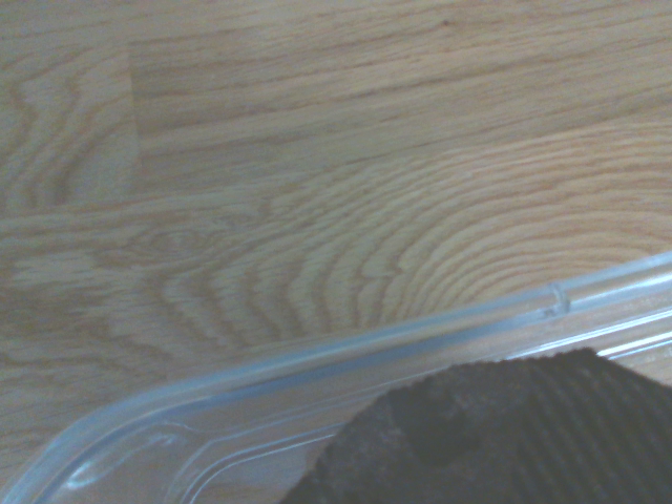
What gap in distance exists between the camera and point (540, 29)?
0.238m

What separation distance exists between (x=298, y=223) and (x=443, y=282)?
5.2 centimetres

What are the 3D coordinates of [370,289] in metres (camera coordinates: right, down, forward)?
(0.011, 0.014, 0.208)

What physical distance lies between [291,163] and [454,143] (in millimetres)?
58

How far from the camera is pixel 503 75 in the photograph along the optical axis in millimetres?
232

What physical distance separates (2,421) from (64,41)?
4.91 inches

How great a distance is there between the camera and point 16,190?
20.6cm

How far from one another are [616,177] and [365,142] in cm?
9.0

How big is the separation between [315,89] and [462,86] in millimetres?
53

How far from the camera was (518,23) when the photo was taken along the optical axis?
0.780 ft

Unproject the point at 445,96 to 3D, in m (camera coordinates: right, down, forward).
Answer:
(0.039, -0.054, 0.228)

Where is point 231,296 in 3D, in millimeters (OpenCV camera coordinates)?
(-34, 16, 203)

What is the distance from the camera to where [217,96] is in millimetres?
219

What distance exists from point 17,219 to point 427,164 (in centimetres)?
13.5

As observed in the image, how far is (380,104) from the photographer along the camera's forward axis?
224mm

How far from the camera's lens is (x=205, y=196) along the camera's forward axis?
0.689ft

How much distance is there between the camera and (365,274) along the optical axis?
20.9cm

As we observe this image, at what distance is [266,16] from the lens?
228 millimetres
